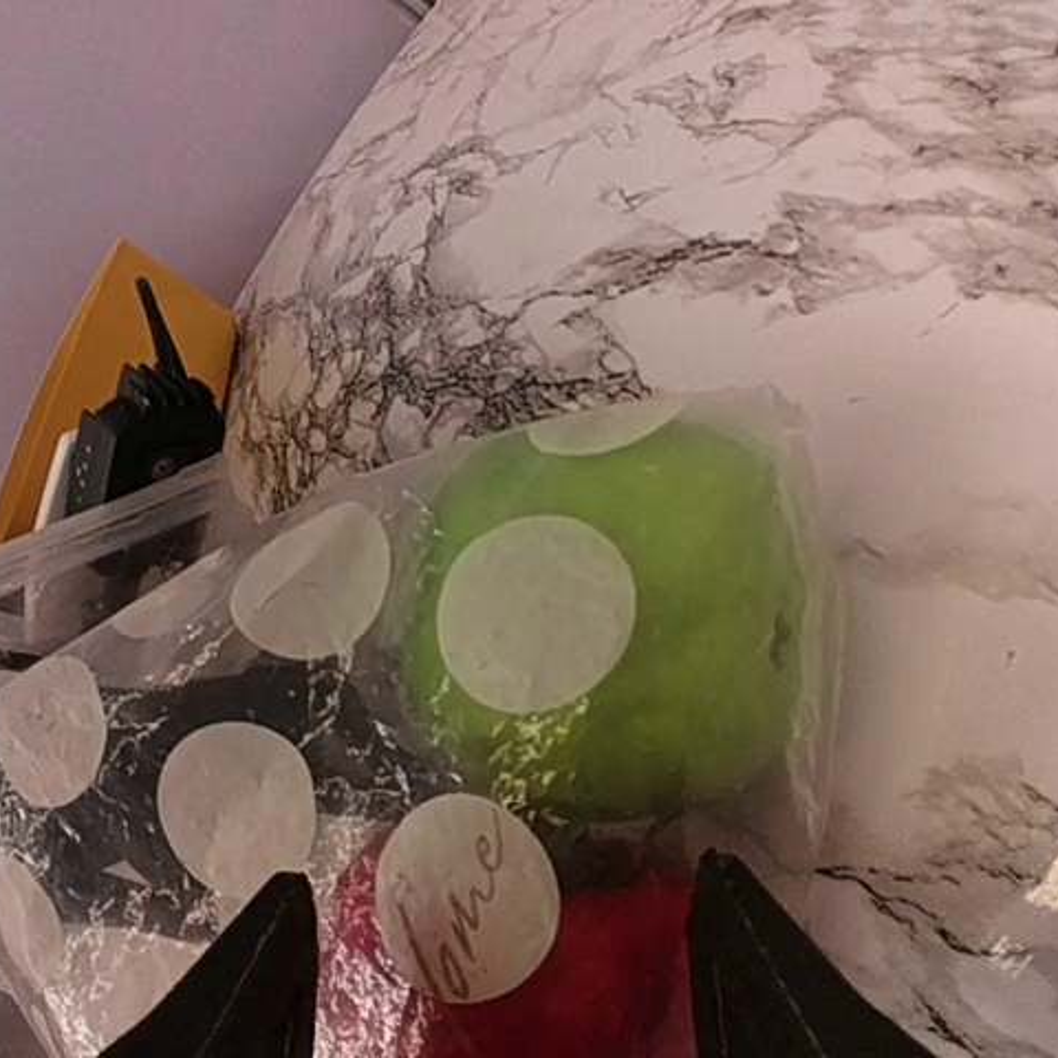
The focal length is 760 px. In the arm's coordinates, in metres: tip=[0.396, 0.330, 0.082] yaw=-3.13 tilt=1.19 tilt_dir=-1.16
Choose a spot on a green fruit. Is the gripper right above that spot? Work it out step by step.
Green fruit: at (684, 717)
Where the gripper would land: (495, 907)
Gap right in the picture: about 0.023 m
Gap up in the picture: about 0.025 m
Picture right, in the arm's axes = (cos(yaw), sin(yaw)) = (cos(-3.13), sin(-3.13)) = (-1.000, -0.012)
Picture up, in the arm's axes = (-sin(yaw), cos(yaw)) = (0.012, -1.000)
Move = gap right * picture right + gap up * picture up = 0.023 * (-1.000, -0.012) + 0.025 * (0.012, -1.000) = (-0.023, -0.025) m
Target = tip + move = (0.396, 0.330) + (-0.023, -0.025) = (0.373, 0.305) m
Length of the move = sqrt((-0.023)^2 + (-0.025)^2) = 0.034 m
Lined up (within 0.02 m)? 0.034 >= 0.02, so no
